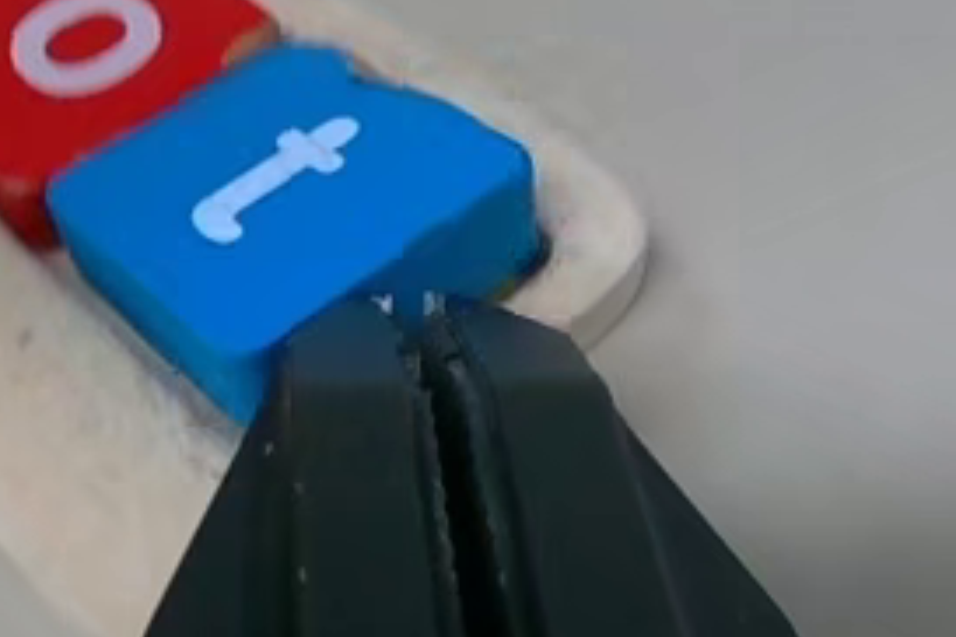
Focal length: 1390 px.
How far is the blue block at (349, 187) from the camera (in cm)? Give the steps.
True size ≈ 3.3 cm
Endpoints: (117, 305), (477, 123)
Size in the image = √((477 - 117)² + (305 - 123)²) = 403 px
Distance = focal length · true size / size in the image = 1390 · 3.3 / 403 = 11.4 cm
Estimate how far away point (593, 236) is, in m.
0.121
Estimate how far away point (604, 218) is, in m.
0.122
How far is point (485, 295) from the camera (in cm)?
11.7
